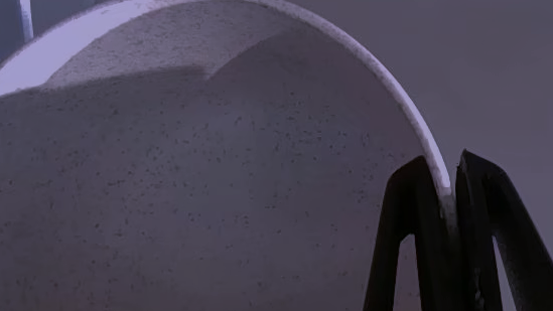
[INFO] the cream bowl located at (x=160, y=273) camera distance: 186mm
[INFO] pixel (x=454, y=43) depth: 268mm
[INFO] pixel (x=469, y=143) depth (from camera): 270mm
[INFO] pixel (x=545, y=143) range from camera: 256mm
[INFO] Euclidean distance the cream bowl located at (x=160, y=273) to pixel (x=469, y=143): 147mm
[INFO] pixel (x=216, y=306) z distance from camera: 185mm
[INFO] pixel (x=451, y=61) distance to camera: 270mm
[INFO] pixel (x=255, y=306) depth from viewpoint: 183mm
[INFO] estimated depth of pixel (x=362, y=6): 288mm
